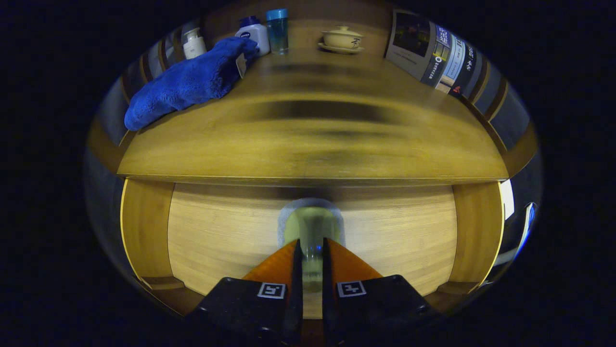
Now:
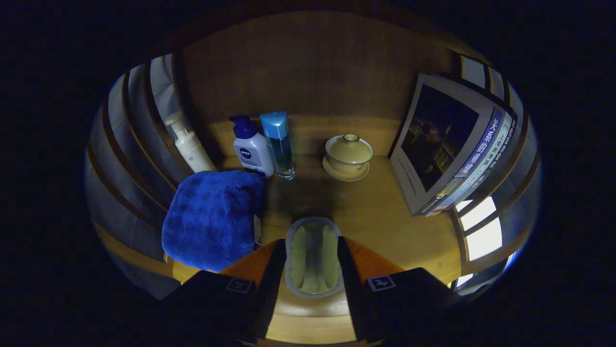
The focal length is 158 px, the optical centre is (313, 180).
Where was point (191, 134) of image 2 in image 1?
[200, 37]
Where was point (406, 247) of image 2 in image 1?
[426, 99]
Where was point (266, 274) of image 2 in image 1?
on the gripper
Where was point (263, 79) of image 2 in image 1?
out of view
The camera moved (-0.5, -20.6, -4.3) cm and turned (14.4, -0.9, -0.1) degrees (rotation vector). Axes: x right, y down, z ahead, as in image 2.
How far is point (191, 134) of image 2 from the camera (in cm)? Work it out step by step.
Same point in image 1: (200, 37)
Lens distortion: too large to triangulate
Depth ≈ 20.9 cm
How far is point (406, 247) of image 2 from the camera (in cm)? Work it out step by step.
Same point in image 1: (426, 99)
Lens distortion: too large to triangulate
Depth ≈ 20.2 cm
